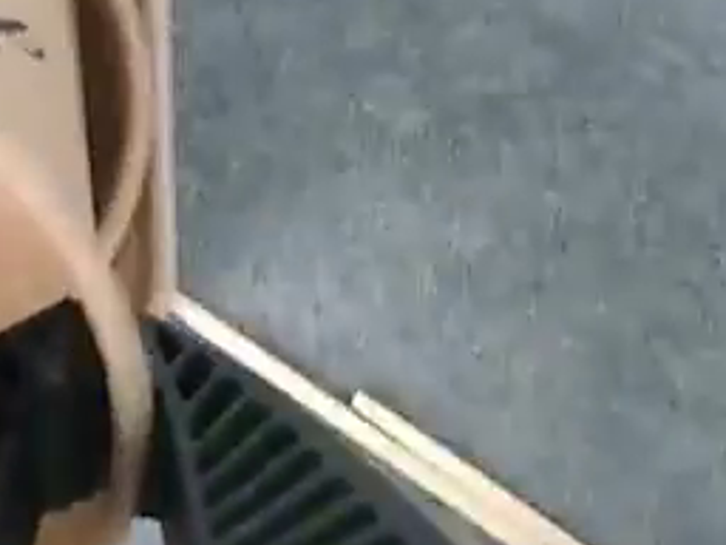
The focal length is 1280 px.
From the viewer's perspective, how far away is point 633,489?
34.7 centimetres

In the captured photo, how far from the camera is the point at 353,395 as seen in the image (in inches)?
13.28

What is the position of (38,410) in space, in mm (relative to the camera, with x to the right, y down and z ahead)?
(-30, 13, 117)

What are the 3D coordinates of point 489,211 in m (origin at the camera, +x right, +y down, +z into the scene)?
(0.034, -0.017, 0.351)

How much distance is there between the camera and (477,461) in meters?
0.341

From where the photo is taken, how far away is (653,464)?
1.144 feet

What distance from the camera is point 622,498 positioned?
1.135ft

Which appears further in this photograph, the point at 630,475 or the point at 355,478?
the point at 630,475

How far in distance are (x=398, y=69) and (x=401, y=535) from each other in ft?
0.860

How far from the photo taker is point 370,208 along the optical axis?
345 millimetres

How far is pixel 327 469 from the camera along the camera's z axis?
11.0cm

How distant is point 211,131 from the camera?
1.117 ft

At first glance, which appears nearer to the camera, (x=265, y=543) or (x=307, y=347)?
(x=265, y=543)

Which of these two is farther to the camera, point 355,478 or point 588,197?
point 588,197

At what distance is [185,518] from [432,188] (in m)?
0.249

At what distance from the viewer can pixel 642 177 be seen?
14.20 inches

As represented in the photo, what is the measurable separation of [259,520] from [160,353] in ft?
0.099

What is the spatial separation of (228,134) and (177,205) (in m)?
0.024

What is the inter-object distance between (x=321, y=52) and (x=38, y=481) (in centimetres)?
24.7

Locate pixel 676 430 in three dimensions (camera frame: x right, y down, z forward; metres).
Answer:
(0.080, 0.040, 0.351)

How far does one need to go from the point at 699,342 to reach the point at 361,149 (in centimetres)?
10.2
